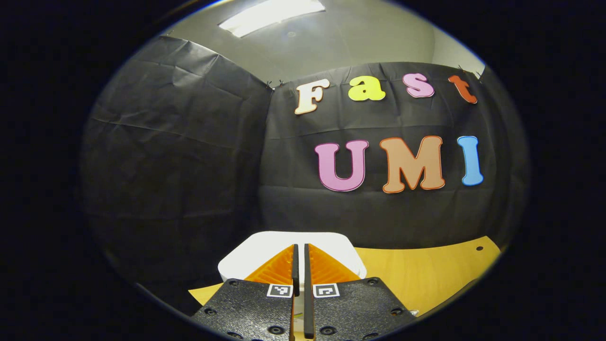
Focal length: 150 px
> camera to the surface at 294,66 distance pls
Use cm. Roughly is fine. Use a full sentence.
The surface at 294,66 appears at a camera distance of 158 cm.
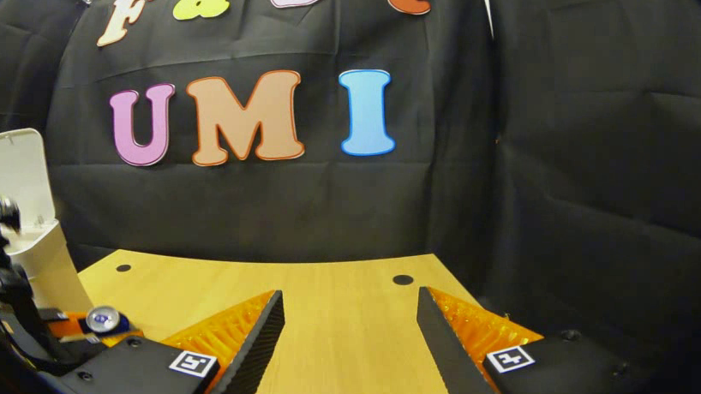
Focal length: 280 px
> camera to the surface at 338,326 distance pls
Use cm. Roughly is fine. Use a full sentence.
The surface at 338,326 appears at a camera distance of 55 cm.
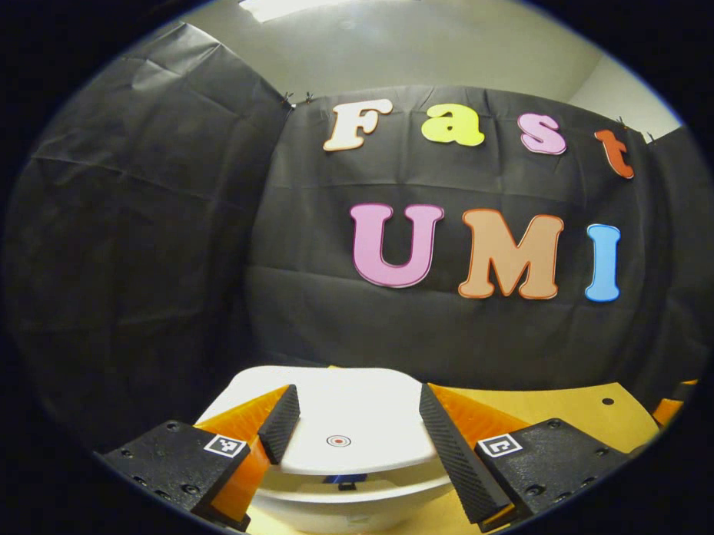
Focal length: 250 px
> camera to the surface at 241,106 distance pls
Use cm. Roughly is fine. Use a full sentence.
The surface at 241,106 appears at a camera distance of 60 cm.
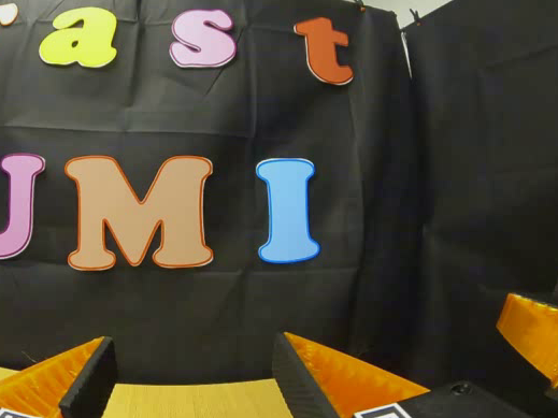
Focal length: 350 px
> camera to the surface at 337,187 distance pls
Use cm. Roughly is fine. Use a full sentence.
The surface at 337,187 appears at a camera distance of 87 cm.
